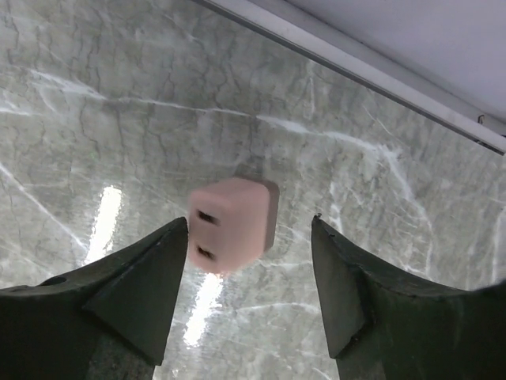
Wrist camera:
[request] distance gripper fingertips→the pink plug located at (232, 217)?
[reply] about 9 mm
